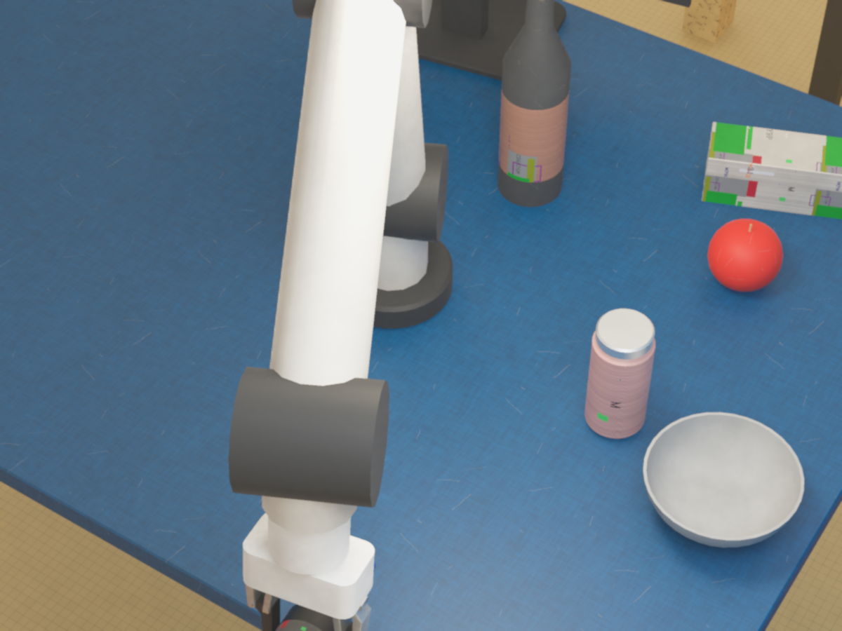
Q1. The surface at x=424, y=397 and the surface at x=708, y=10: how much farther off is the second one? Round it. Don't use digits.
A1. one hundred seventy-five centimetres

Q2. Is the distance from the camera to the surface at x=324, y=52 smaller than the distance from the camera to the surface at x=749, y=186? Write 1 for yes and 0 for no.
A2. 1

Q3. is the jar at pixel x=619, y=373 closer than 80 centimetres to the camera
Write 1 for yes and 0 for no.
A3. 0

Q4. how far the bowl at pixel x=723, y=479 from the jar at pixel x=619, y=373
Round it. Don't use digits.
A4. sixteen centimetres

